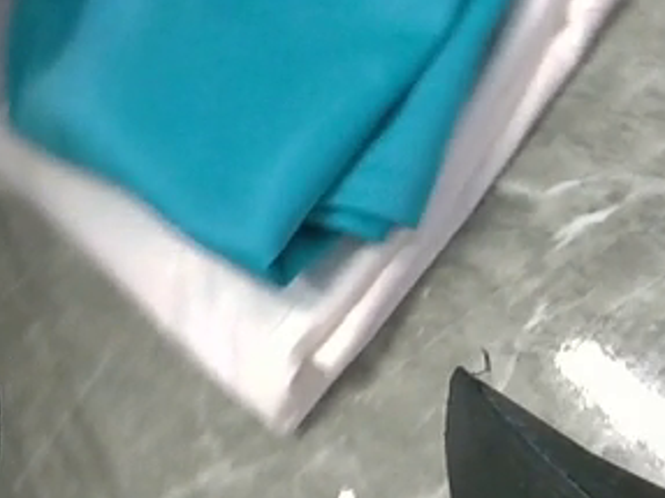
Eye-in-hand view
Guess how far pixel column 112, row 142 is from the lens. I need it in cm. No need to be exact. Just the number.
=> 35
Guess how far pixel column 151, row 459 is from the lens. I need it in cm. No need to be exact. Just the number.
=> 36
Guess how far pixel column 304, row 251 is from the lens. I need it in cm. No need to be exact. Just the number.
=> 31
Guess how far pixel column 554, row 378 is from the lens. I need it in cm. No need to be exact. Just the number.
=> 28
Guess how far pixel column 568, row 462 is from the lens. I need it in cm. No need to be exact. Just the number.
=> 11
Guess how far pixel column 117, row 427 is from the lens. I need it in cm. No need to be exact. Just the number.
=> 38
